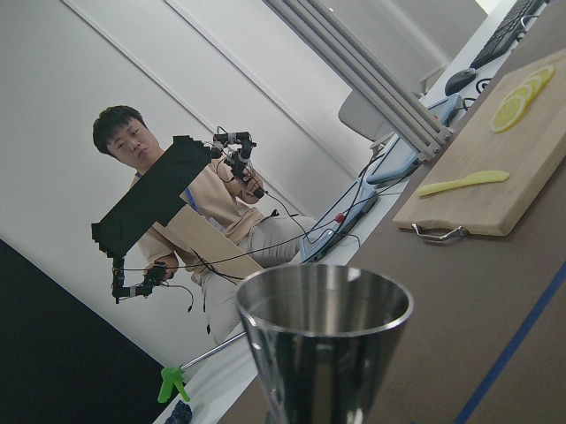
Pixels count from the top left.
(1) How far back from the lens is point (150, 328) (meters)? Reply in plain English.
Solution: It's roughly 2.43 m from the lens.
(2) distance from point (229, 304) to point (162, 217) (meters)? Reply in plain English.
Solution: ~0.43 m
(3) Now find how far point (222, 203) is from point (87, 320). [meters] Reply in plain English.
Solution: The distance is about 1.13 m.
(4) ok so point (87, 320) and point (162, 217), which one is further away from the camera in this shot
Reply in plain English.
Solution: Point (87, 320) is farther.
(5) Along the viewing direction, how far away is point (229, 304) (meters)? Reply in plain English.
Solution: 1.48 m or so.
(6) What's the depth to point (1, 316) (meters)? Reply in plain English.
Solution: 2.18 m from the camera.
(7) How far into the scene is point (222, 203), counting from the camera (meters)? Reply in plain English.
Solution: Point (222, 203) sits about 1.84 m away.
